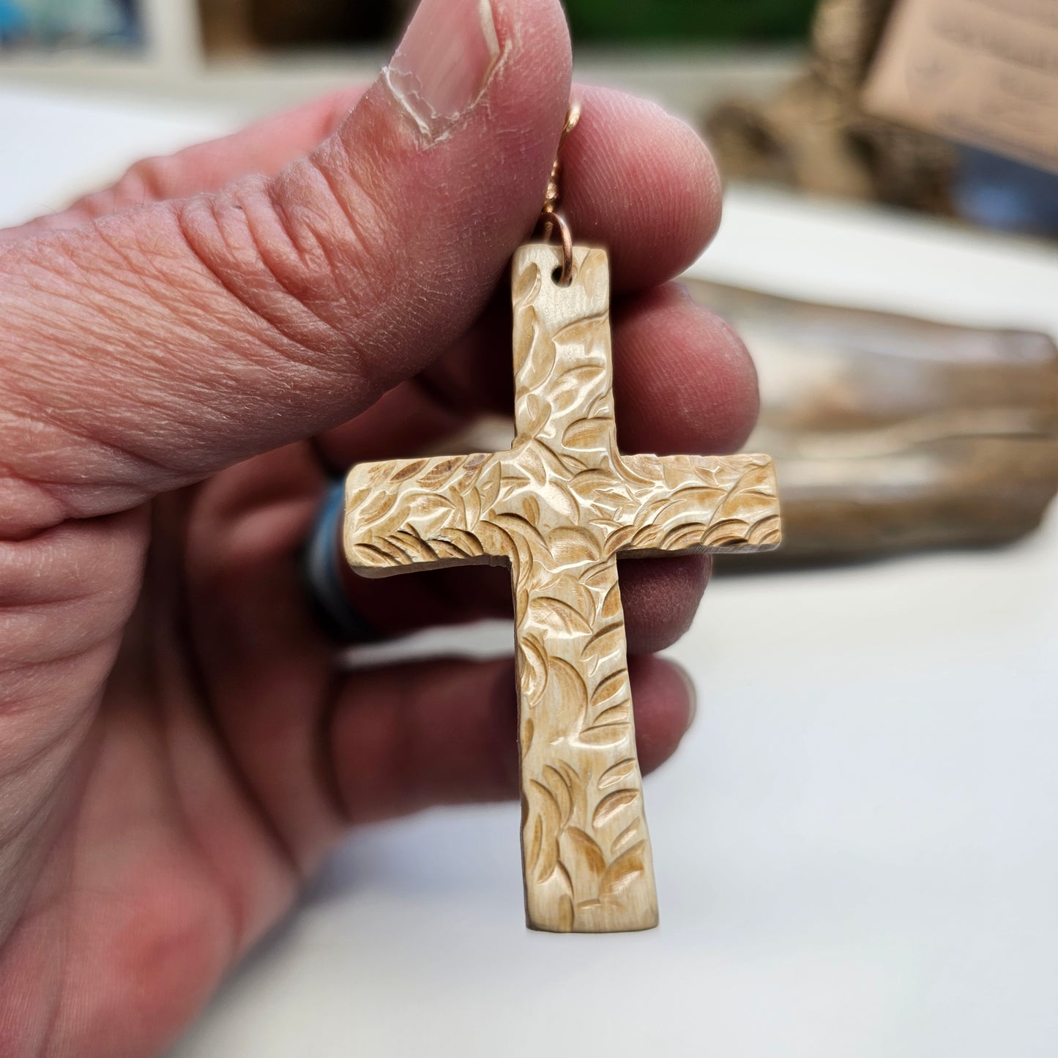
camera depth of the dark ring on finger (cm):
17.3
viewer distance to the cross pendant (cm):
13.0
depth to point [86, 304] (cm):
12.3
point [274, 358] camera distance (cm):
12.7
point [885, 495] depth value (cm):
19.0
point [961, 384] camera distance (cm):
19.8
spatial distance the dark ring on finger at [330, 575] to point [274, 358] (cm):
5.0
